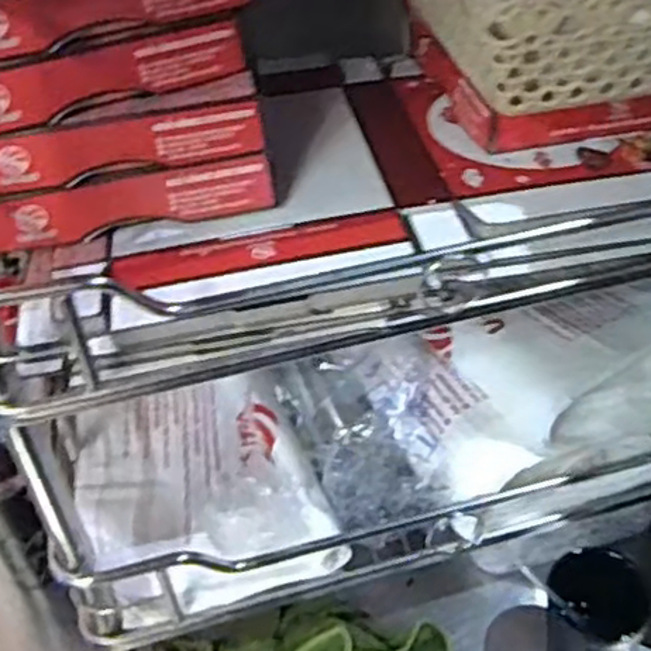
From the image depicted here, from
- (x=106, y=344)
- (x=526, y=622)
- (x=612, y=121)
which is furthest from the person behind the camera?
(x=526, y=622)

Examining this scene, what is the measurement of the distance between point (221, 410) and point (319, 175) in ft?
0.959

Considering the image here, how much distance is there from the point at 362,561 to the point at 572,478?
0.188 meters

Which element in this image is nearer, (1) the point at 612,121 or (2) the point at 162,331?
(2) the point at 162,331

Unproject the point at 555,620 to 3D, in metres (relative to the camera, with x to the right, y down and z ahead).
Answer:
(0.188, 0.239, 0.719)

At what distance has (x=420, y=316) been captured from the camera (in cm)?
56.1

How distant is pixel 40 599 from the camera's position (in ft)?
2.922

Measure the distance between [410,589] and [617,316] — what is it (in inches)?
12.40

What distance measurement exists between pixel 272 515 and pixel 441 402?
16.7 cm

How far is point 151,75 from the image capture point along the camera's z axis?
0.583 m

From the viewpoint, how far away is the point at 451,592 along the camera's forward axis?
2.694 feet

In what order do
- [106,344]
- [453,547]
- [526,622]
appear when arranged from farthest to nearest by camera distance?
[526,622]
[453,547]
[106,344]

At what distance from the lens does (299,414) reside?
78.9 cm

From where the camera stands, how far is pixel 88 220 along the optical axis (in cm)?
61.7

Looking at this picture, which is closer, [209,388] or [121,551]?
[121,551]

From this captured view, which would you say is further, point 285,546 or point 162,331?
point 285,546

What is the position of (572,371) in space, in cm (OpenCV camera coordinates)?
(19.5, 3.5, 68.7)

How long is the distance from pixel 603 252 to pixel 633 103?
13.3cm

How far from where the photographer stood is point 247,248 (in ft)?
1.952

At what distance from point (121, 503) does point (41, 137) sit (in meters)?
0.340

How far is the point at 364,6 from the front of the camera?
0.939 metres

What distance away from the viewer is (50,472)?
594 mm

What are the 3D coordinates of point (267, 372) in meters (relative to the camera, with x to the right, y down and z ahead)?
(-0.051, 0.042, 0.805)
